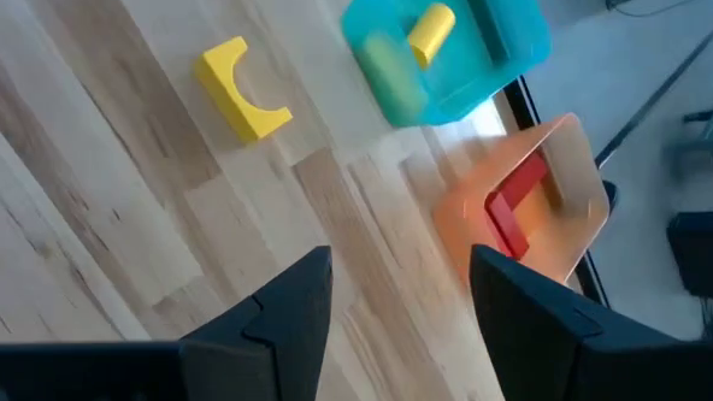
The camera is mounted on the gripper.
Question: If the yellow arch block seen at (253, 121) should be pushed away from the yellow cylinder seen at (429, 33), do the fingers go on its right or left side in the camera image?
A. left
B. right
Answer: B

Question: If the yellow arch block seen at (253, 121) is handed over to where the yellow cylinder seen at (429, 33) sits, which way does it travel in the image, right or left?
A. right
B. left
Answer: A

